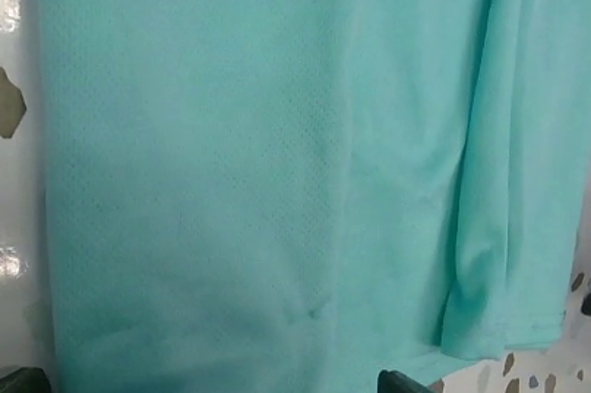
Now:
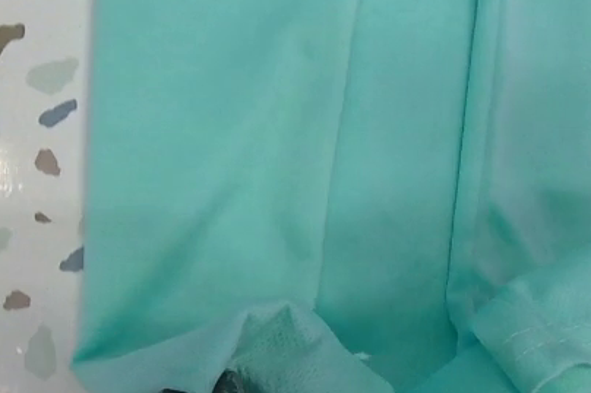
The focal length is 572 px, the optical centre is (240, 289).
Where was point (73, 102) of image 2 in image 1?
out of view
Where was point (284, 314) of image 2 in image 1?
moved
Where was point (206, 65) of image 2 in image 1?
out of view
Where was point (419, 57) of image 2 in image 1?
out of view
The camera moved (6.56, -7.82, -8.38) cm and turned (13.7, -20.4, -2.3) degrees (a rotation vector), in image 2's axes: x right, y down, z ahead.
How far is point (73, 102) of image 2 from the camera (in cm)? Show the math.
In image 1: out of view, so can't triangulate
Depth ≈ 22.4 cm
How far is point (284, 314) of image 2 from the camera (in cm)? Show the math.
In image 1: it moved, so can't triangulate
Depth ≈ 15.2 cm
